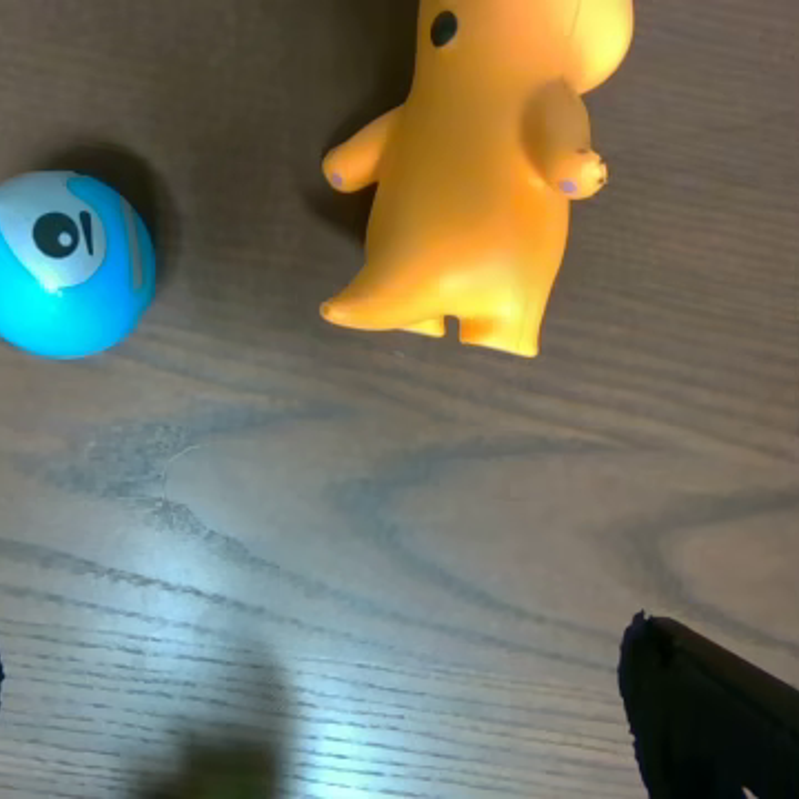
In my own camera frame, to point at the yellow toy I have to go up.
The end effector points straight at the blue ball after shifting 69 millimetres to the left and 21 millimetres up.
The forward distance from the fingertips along the gripper's pointing direction to the blue ball is 132 millimetres.
The yellow toy lies ahead of the gripper tips, along the gripper axis, by 145 millimetres.
The lateral offset of the yellow toy from the gripper fingertips is 51 millimetres to the right.
